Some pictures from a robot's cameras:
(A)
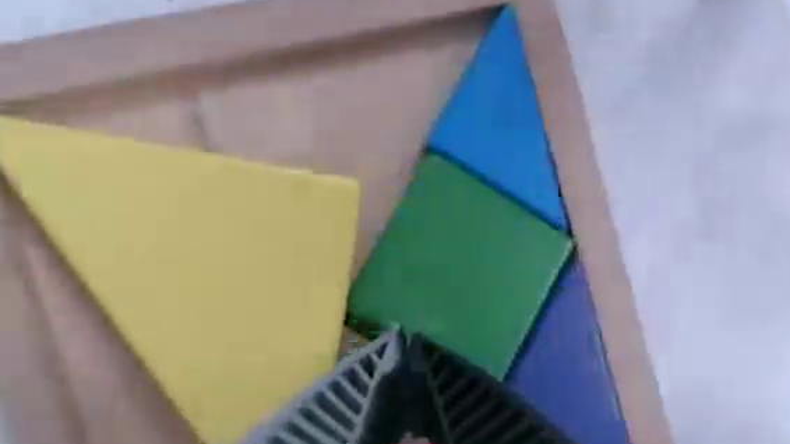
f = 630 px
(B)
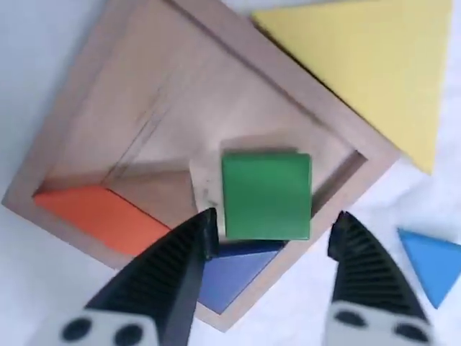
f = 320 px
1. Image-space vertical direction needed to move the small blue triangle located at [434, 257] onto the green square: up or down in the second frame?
up
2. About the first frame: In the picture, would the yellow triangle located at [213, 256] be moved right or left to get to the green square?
right
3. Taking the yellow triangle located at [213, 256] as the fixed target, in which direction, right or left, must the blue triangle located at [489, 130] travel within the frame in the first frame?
left
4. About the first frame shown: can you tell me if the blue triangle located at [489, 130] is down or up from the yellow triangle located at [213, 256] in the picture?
up
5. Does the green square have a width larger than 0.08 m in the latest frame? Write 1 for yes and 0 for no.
0
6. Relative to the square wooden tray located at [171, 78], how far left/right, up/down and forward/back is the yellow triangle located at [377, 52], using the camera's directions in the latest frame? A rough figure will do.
right: 0.07 m, up: 0.01 m and back: 0.01 m
